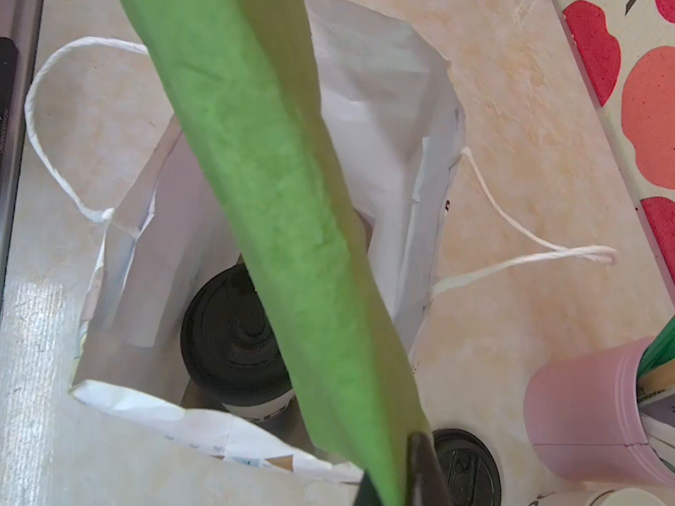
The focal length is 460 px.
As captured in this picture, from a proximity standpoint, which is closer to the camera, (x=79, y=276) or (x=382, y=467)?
(x=382, y=467)

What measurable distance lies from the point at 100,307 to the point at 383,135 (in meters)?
0.206

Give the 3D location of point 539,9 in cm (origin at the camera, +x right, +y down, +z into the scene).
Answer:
(32.9, -37.0, 67.3)

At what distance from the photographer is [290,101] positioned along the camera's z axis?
2.68 inches

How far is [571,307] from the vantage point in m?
0.514

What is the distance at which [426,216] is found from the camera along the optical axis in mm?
244

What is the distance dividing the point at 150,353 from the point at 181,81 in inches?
7.59

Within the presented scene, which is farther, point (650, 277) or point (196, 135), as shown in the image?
point (650, 277)

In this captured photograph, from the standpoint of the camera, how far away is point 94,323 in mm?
187

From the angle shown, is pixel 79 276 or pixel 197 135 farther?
pixel 79 276

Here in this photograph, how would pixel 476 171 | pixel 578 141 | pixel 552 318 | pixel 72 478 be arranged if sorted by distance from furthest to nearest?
pixel 578 141
pixel 476 171
pixel 552 318
pixel 72 478

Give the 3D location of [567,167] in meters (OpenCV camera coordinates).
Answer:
(0.312, -0.109, 0.578)

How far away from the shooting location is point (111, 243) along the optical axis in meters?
0.195

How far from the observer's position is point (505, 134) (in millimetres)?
578

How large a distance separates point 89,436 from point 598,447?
1.327ft

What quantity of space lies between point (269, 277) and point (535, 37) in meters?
0.728

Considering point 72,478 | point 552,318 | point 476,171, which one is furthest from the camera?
point 476,171

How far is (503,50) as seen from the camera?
2.056 feet

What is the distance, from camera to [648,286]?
1.774 ft

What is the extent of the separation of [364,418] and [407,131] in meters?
0.258

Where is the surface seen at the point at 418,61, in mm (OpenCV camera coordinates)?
(50, -109, 265)

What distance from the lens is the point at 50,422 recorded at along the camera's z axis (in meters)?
0.409

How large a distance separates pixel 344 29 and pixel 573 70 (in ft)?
1.765
